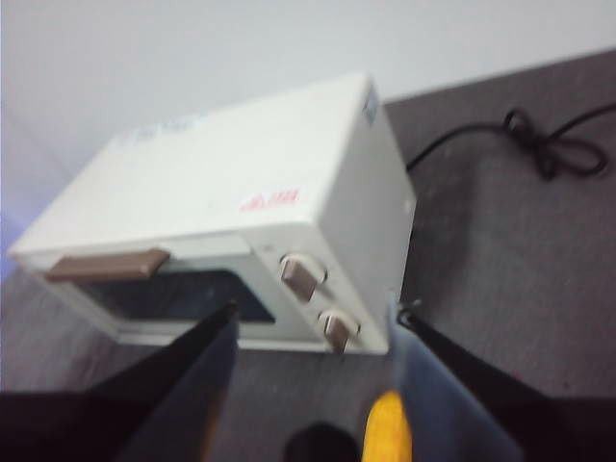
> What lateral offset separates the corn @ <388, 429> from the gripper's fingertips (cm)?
right by 5.7 centimetres
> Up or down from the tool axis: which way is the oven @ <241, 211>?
down
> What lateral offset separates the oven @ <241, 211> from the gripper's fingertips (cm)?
left by 5.4 centimetres
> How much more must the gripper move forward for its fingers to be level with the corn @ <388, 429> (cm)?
approximately 14.5 centimetres
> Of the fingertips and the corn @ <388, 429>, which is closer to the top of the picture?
the fingertips
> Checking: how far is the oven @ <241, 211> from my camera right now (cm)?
approximately 31.9 centimetres
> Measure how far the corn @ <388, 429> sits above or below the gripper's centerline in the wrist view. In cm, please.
down by 19.6 centimetres
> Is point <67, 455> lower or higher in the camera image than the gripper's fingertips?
lower
